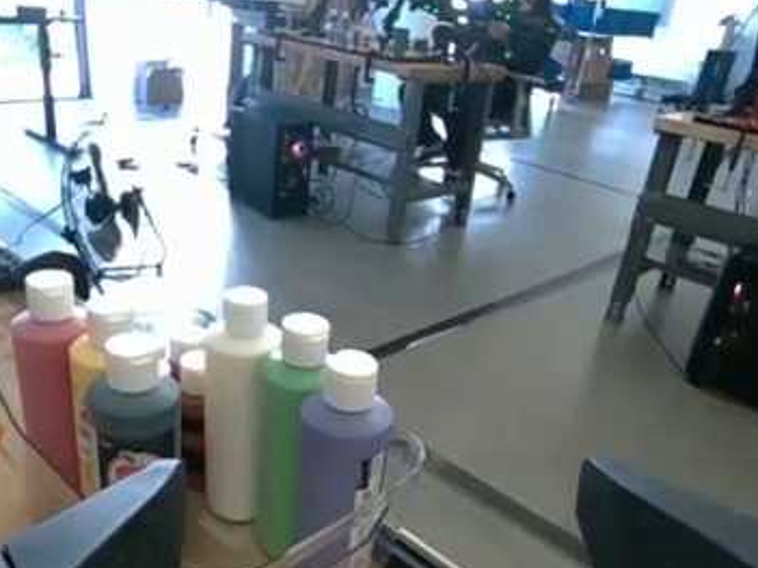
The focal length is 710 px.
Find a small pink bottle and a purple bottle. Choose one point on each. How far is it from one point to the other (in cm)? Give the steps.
Small pink bottle: at (50, 322), depth ~ 42.1 cm
Purple bottle: at (344, 413), depth ~ 36.6 cm
Offset across the image ~ 18.3 cm
Depth offset = 42.1 - 36.6 = 5.5 cm
Straight-line distance = sqrt(offset across the image**2 + depth offset**2) = sqrt(18.3**2 + 5.5**2) = 19.1 cm
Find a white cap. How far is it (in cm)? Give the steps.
Location: (353, 368)
Edge pixels: (349, 350), (349, 411)
Apparent size = 411 - 350 = 61 px
True size ~ 3.3 cm
Depth = focal length * true size / apparent size = 710 * 3.3 / 61 = 38.4 cm
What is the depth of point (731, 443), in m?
2.246
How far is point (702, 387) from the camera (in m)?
2.550
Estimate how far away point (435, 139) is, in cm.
361.4
